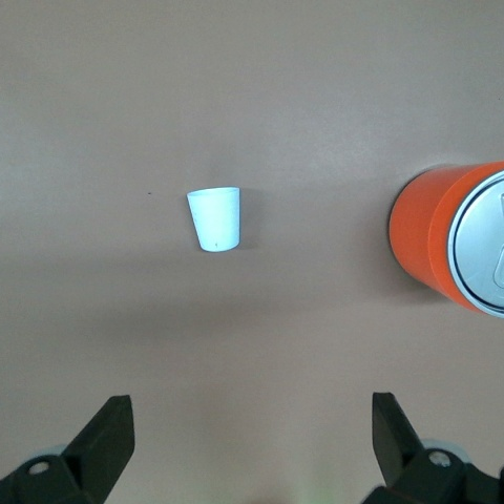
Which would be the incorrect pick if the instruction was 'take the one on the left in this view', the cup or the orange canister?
the orange canister
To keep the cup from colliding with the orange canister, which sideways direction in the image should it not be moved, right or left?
right
